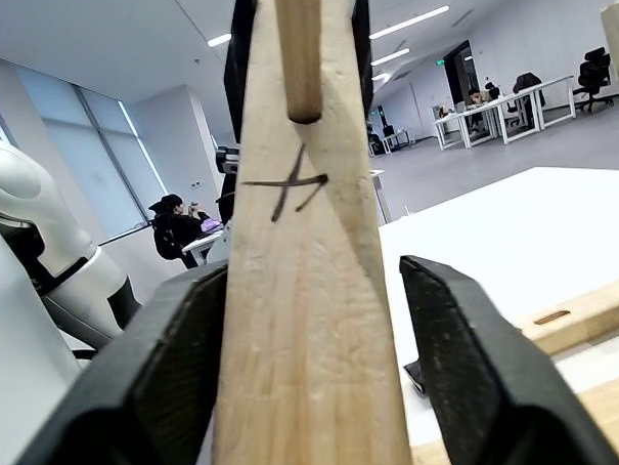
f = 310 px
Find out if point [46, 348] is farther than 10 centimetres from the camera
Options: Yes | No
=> Yes
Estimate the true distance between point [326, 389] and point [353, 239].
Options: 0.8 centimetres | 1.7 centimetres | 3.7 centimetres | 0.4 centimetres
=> 3.7 centimetres
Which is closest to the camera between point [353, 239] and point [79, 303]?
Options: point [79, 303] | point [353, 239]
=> point [353, 239]
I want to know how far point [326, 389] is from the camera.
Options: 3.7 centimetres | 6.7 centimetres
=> 6.7 centimetres
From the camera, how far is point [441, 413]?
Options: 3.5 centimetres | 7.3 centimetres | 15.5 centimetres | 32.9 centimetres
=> 7.3 centimetres
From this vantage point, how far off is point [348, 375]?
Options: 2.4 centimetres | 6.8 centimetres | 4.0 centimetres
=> 6.8 centimetres
